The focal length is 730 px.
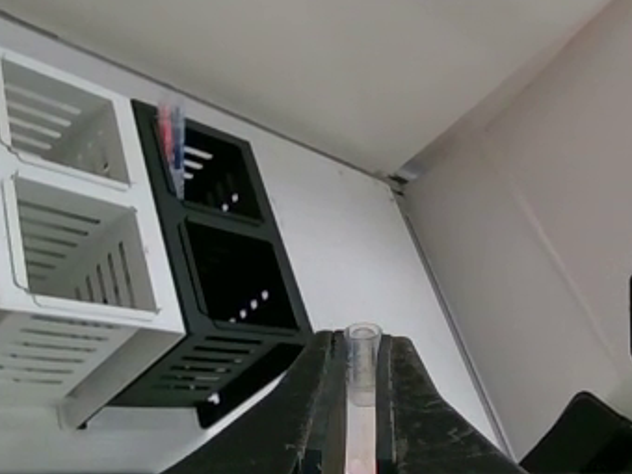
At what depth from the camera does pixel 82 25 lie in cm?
75.0

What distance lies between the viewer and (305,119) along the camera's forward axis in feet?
3.078

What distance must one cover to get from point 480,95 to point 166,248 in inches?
25.35

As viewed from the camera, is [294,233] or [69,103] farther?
[294,233]

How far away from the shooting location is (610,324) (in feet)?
2.823

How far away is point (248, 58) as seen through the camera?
2.735 ft

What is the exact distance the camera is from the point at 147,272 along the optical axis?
0.432m

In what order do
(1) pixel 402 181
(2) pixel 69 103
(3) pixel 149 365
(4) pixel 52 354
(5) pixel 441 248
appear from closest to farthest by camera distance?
(4) pixel 52 354, (3) pixel 149 365, (2) pixel 69 103, (5) pixel 441 248, (1) pixel 402 181

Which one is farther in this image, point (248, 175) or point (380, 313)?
point (380, 313)

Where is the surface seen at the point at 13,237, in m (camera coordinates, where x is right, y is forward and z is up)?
(-0.149, 0.380, 0.000)

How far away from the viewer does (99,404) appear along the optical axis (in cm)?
47.1

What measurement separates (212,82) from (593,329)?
545mm

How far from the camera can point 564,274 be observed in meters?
0.921

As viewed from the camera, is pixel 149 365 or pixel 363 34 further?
pixel 363 34

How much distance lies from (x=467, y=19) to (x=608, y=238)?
32.3 cm

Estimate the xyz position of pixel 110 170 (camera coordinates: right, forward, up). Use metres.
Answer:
(-0.131, 0.486, 0.042)

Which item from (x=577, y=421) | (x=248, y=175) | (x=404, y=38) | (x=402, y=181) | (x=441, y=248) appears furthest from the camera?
(x=402, y=181)

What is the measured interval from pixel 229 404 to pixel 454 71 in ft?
1.852

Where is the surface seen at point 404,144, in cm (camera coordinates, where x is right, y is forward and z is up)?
(12.6, 102.8, 13.1)

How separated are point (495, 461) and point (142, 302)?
1.216 feet

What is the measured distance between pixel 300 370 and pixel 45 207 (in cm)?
35.1

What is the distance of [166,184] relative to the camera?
0.493 meters

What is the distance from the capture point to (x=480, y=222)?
3.394 ft
